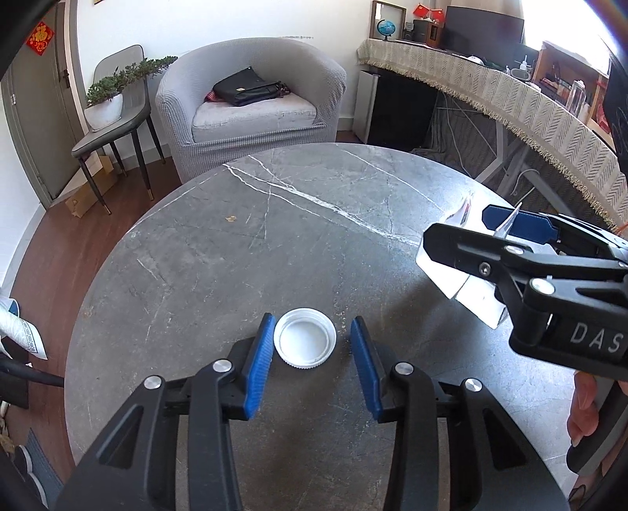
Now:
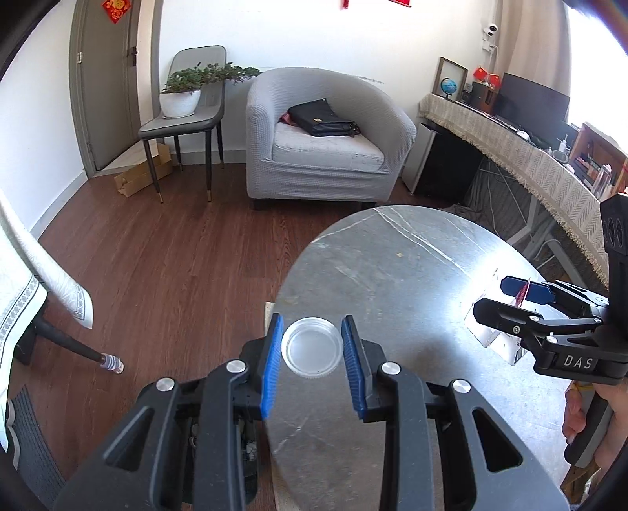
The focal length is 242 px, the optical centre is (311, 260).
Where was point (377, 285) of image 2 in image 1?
[179, 275]
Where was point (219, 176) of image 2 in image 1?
[162, 171]
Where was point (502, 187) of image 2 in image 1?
[464, 122]
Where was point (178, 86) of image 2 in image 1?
[96, 97]
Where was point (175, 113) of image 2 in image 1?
[101, 124]
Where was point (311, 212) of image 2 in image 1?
hidden
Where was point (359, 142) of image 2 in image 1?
[287, 101]
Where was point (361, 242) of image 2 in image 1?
[181, 216]
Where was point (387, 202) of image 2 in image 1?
hidden
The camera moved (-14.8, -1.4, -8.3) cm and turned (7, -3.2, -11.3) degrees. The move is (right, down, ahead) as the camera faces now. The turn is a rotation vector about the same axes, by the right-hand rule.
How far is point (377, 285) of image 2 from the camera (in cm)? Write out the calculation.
Match in image 1: (179, 275)
Lens distortion: too large to triangulate
Depth ≈ 23.2 cm
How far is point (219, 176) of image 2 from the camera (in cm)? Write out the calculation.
Match in image 1: (162, 171)
Lens distortion: too large to triangulate
Depth ≈ 134.8 cm
